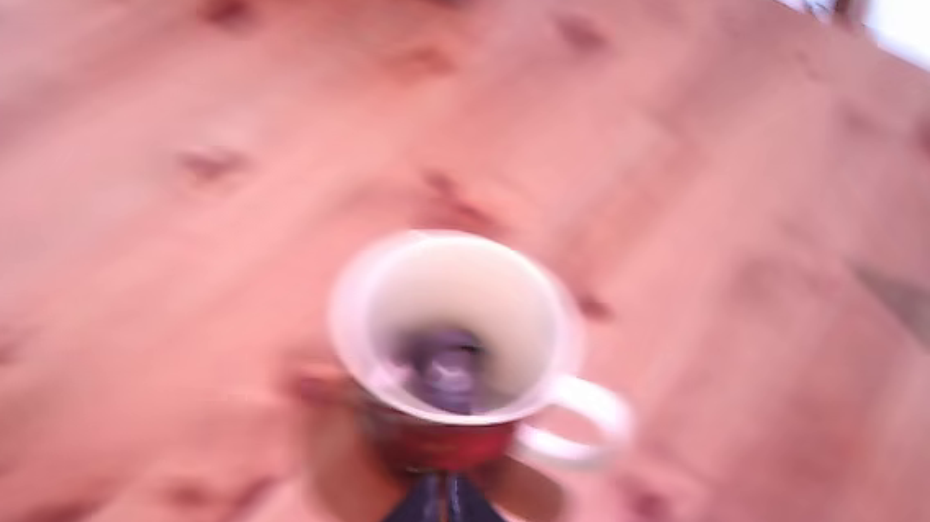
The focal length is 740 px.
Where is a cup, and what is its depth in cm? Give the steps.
Position in the image: (418, 280)
Opposite edges: (476, 236), (482, 463)
Apparent span = √((482 − 476)² + (463 − 236)²) = 227 px
True span ≈ 8.7 cm
Distance = focal length × true span ÷ apparent span = 740 × 8.7 ÷ 227 = 28.4 cm
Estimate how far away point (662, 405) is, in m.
0.345
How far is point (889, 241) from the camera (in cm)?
42.1
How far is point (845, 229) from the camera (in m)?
0.423
